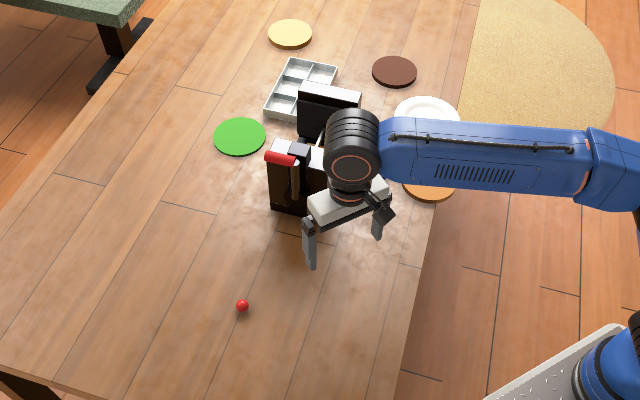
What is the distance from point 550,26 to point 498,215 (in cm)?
132.3

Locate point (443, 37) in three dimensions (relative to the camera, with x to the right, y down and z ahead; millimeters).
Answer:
(369, -485, 1682)

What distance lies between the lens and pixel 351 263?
1200 millimetres

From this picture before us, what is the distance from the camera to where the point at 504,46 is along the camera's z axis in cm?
283.9

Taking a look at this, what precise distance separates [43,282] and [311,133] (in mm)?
665

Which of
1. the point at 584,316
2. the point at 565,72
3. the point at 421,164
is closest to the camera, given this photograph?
the point at 421,164

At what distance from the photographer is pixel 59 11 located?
2.196 metres

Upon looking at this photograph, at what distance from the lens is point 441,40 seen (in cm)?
167.3

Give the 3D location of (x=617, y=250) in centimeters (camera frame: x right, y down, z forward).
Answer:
(111.6, 18.9, 211.2)

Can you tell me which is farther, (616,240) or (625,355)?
(616,240)

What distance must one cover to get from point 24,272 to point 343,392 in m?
0.704

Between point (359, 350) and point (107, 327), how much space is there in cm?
49.4

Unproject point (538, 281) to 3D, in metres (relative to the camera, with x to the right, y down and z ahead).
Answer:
(0.786, 0.293, 2.026)

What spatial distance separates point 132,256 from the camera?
1202 mm

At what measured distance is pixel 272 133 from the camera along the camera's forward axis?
1430mm

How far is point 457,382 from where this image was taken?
179.8cm

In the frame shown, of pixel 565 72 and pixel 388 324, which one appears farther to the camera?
pixel 565 72

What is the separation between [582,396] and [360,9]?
126.8 cm

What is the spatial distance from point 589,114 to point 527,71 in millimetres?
364

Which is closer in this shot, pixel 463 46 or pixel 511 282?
pixel 463 46

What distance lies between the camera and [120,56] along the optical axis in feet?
8.728

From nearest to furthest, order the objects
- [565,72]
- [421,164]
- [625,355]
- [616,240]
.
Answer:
[421,164] → [625,355] → [616,240] → [565,72]

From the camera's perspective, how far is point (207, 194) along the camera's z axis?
1.307m
